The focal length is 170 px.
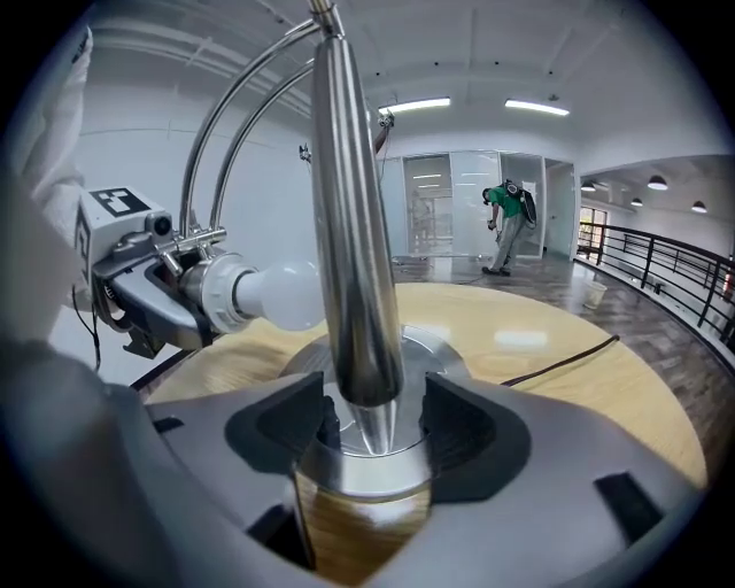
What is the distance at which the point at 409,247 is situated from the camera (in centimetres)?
427.2

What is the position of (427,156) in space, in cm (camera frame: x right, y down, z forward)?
(136.0, -305.8, 330.6)

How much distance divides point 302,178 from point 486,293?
3.354 m

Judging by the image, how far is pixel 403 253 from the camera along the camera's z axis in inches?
170.71

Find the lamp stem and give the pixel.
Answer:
(350,231)

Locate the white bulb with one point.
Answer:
(281, 293)

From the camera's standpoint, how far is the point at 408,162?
352.5 cm

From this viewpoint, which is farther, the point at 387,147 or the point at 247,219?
the point at 387,147

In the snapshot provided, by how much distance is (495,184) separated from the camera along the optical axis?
2.960m

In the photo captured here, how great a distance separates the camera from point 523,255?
3.196 m

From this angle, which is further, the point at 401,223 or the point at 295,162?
the point at 401,223

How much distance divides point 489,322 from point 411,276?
8.553 feet

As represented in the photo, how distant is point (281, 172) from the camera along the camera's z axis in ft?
7.256

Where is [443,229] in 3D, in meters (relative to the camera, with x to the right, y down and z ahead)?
(1.785, -1.431, 3.808)

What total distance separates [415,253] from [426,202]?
1.268m

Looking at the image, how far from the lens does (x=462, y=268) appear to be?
2.891 meters

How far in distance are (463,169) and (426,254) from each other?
86.15 inches

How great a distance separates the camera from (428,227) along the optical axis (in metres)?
3.936

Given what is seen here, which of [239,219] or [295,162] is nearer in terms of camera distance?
[239,219]
